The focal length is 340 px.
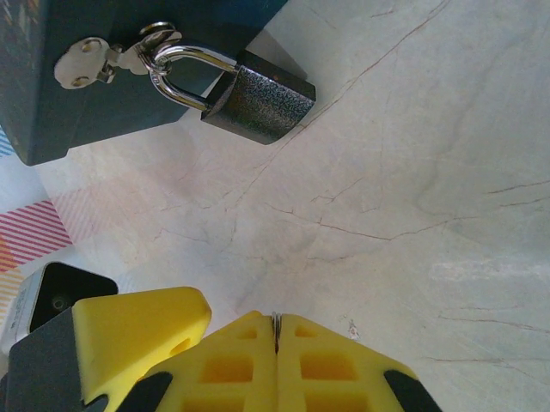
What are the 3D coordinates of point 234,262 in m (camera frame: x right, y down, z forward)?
(-0.022, 0.032, 0.199)

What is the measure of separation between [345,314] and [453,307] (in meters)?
0.049

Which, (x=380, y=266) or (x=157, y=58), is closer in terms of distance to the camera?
(x=157, y=58)

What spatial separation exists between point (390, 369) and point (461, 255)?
0.056 m

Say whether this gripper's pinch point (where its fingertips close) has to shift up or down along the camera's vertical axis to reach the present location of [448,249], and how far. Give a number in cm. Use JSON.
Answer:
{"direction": "up", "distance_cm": 2.2}

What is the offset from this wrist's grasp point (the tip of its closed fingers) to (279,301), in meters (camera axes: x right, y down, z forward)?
(0.003, 0.016, 0.089)

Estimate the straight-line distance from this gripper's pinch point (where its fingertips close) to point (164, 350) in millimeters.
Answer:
32

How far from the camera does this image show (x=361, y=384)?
0.059 m

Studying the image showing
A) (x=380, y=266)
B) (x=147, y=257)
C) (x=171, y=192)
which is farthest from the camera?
(x=147, y=257)

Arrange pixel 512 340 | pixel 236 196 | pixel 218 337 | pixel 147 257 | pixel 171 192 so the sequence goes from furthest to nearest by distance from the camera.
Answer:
1. pixel 147 257
2. pixel 171 192
3. pixel 236 196
4. pixel 512 340
5. pixel 218 337

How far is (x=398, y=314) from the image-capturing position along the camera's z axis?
0.421 ft

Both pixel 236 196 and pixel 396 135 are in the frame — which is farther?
pixel 236 196

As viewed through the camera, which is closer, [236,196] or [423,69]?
[423,69]

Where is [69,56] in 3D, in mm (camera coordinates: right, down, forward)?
(-48, -36, 80)

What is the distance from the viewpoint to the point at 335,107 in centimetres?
11.3

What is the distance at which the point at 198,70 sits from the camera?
13.1 centimetres

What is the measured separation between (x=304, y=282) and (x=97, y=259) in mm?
384

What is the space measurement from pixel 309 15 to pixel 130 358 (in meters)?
0.115

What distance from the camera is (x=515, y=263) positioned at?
3.65 inches

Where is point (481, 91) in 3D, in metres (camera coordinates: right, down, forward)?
(0.052, -0.029, 0.083)

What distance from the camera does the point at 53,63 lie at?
81 millimetres

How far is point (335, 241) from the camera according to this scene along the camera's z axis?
5.38 inches

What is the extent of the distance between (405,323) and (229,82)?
10.7cm

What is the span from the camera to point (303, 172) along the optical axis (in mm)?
135

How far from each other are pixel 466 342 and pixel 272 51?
0.399 feet

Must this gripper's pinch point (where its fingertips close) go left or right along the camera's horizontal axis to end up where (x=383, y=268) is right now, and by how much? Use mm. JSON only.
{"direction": "right", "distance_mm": 40}

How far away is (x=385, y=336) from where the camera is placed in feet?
0.450
